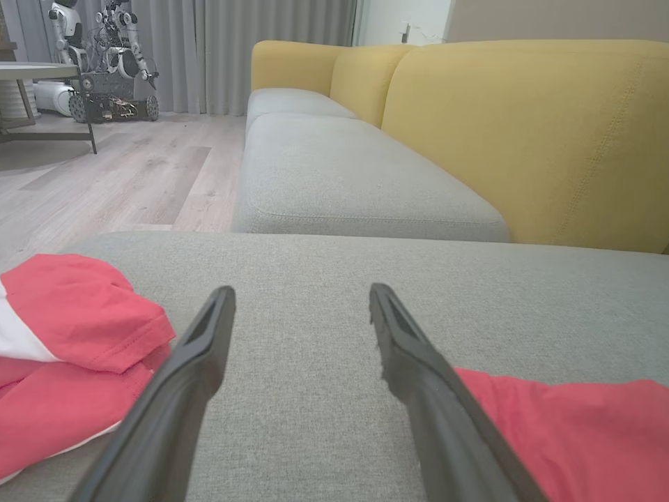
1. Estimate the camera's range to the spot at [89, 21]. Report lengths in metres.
Approximately 2.736m.
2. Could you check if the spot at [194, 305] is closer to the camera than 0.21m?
no
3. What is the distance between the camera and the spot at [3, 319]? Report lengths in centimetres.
Around 19.4cm.
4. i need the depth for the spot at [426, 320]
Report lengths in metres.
Depth: 0.318m.
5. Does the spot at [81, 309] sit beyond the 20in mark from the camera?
no
